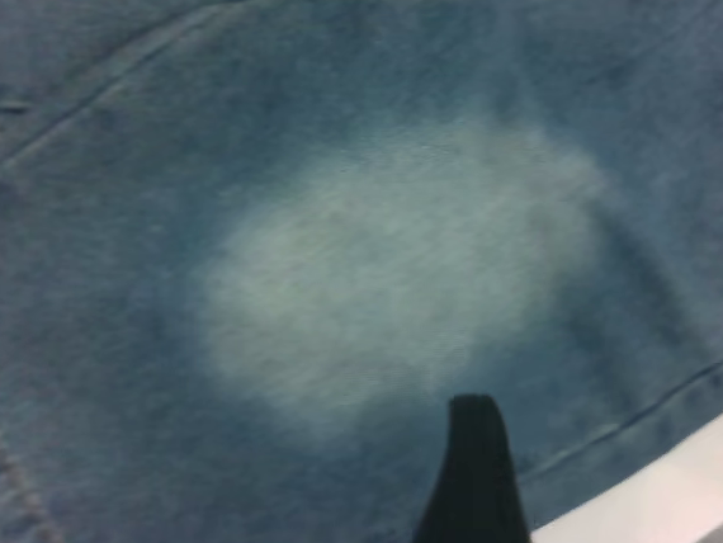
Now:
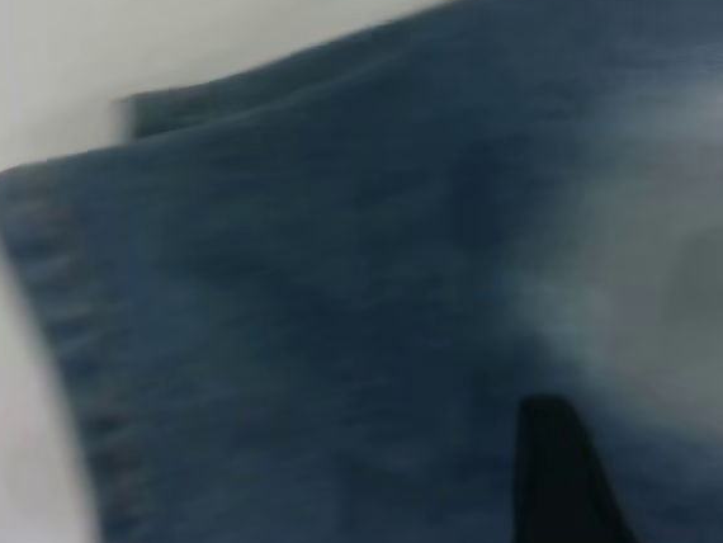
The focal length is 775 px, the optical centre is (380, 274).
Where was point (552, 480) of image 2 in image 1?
on the gripper
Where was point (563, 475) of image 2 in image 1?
on the gripper
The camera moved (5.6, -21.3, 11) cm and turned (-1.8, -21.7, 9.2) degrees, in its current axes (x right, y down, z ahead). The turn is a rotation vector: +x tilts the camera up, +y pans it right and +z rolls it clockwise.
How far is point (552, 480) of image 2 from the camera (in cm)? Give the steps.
Match in image 1: it moves with the camera, so can't triangulate
Depth by eye ≈ 10.1 cm
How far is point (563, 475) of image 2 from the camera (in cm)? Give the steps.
Match in image 1: it moves with the camera, so can't triangulate
Depth by eye ≈ 10.3 cm
